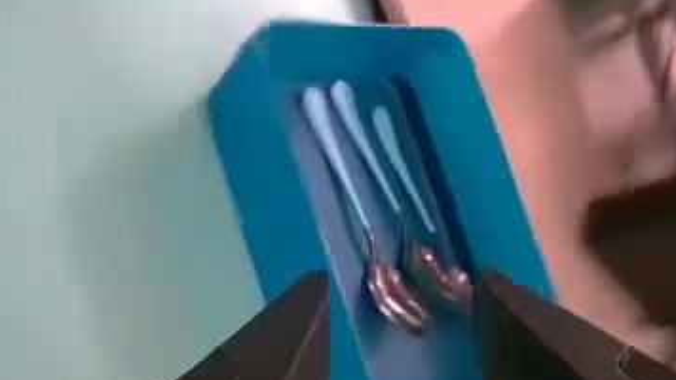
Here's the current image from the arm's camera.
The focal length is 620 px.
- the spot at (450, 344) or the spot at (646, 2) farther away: the spot at (646, 2)
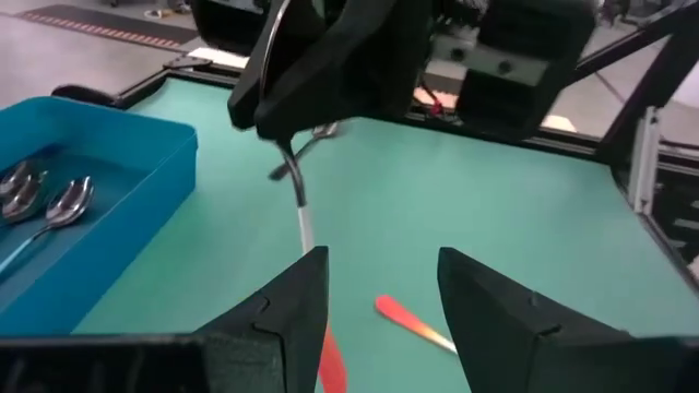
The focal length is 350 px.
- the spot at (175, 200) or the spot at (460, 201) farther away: the spot at (460, 201)
